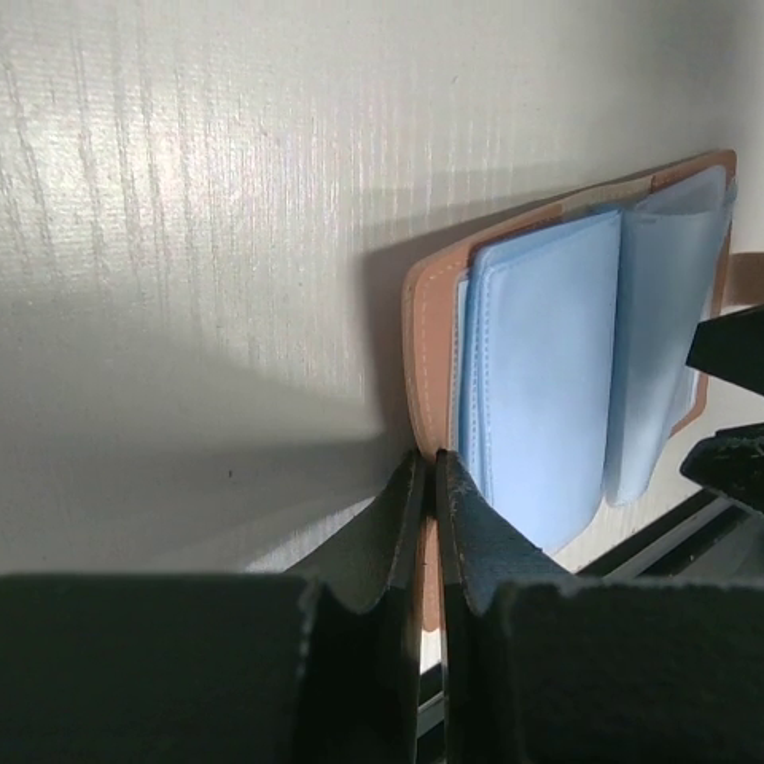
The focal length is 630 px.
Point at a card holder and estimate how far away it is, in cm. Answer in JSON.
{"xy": [675, 229], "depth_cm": 17.2}
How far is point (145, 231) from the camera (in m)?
0.094
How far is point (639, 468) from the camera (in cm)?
20.2
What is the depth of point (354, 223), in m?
0.119
